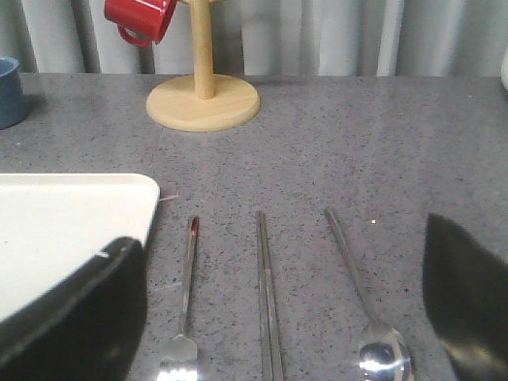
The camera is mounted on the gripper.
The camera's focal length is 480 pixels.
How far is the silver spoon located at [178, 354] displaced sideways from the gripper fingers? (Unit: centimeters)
7.2 left

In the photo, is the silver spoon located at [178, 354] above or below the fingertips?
below

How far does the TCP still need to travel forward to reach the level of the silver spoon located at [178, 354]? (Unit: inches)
6.2

